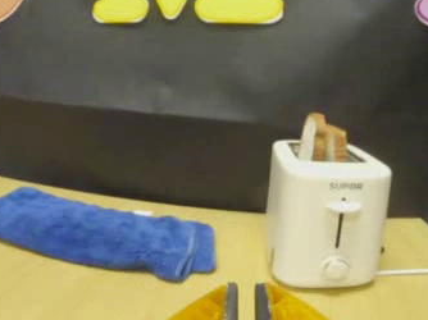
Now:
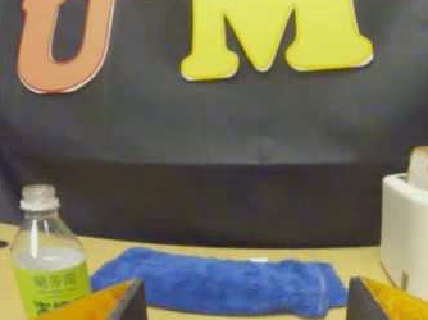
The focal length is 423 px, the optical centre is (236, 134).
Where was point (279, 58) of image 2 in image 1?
[188, 7]
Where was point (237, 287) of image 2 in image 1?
[104, 237]
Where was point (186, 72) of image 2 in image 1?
[97, 14]
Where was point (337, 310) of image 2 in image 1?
[198, 276]
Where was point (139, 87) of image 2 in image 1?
[52, 26]
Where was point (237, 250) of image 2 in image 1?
[124, 200]
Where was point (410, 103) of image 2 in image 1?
[316, 68]
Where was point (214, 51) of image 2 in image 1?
out of view
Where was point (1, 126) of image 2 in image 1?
out of view
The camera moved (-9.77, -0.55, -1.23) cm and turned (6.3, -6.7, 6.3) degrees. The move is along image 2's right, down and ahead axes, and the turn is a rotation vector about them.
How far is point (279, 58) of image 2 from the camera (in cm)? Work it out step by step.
In image 1: (188, 7)
Lens distortion: too large to triangulate
Depth by eye: about 72.3 cm
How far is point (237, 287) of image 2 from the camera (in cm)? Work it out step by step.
In image 1: (104, 237)
Lens distortion: too large to triangulate
Depth by eye: about 55.1 cm
